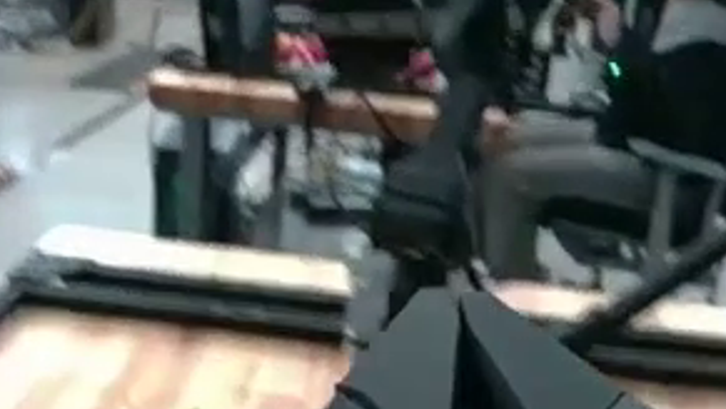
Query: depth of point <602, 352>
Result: Estimated at 73.4 cm.
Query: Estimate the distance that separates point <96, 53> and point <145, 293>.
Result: ~526.0 cm
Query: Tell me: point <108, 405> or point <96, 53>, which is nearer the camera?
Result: The closer one is point <108, 405>.
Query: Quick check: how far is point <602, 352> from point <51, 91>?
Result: Around 453.9 cm, point to point.
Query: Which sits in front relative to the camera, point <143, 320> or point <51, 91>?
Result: Pretty sure it's point <143, 320>.
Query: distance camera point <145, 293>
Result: Roughly 78.0 cm from the viewpoint.
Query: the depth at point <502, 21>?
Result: Looks like 44.9 cm.
